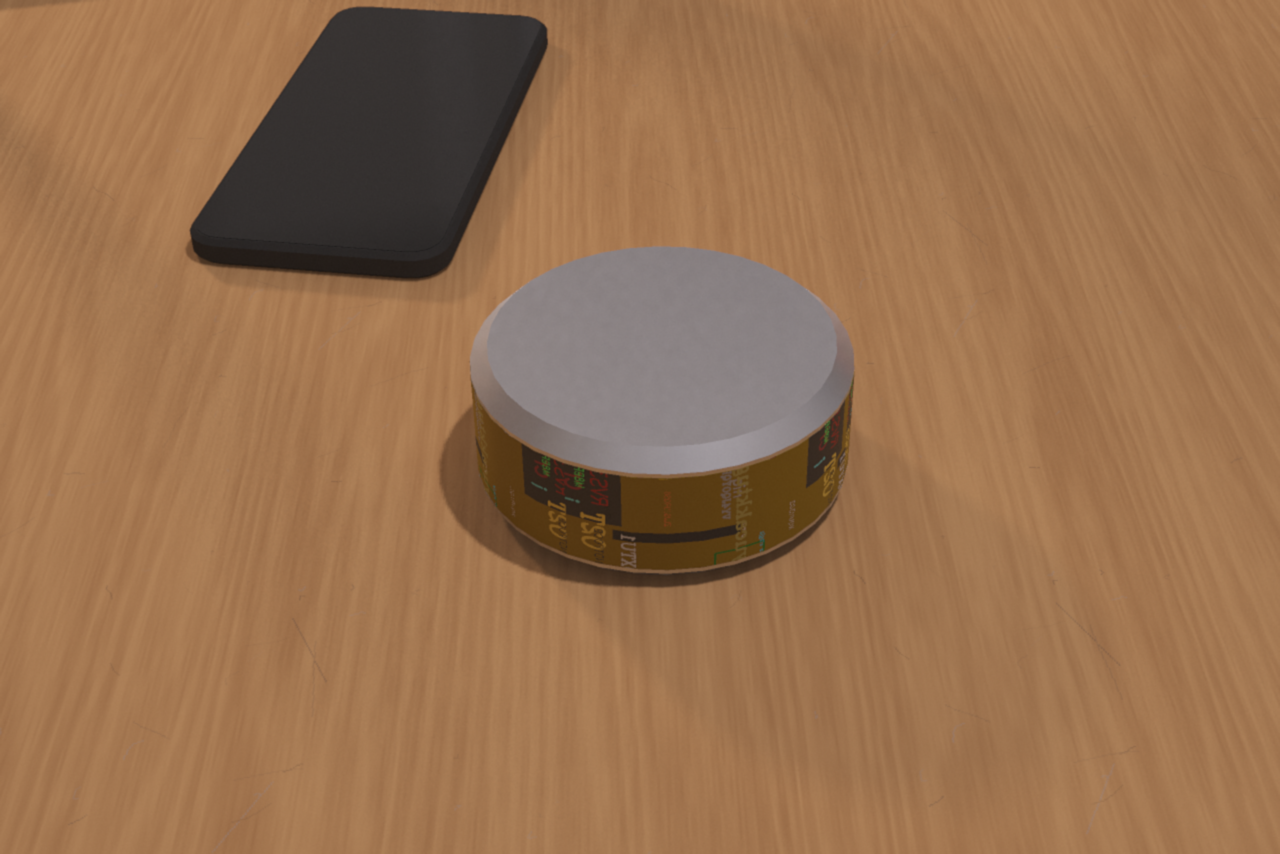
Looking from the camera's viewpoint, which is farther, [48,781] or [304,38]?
[304,38]

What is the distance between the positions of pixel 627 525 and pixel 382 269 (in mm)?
139

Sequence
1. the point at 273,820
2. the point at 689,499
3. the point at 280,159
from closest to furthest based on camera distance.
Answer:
the point at 273,820 → the point at 689,499 → the point at 280,159

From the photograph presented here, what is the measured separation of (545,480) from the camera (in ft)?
1.262

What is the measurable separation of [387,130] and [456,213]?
2.09 inches

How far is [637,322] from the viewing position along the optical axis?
0.410 meters

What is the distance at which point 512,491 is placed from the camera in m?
0.396

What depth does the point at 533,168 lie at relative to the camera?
1.759 feet

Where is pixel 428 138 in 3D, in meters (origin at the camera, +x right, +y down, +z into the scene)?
(-0.061, -0.084, 0.534)

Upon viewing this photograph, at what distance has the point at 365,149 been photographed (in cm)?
53.0

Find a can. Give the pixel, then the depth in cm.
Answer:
[662,409], 38.4 cm

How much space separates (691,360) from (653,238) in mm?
113

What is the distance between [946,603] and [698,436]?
0.211ft

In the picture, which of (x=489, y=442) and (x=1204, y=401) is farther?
(x=1204, y=401)

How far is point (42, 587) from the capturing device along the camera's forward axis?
39.5cm

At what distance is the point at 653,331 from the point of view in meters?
0.407

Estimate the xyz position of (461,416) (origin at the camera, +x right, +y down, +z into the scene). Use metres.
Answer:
(-0.043, -0.003, 0.441)

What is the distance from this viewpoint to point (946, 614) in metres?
0.385
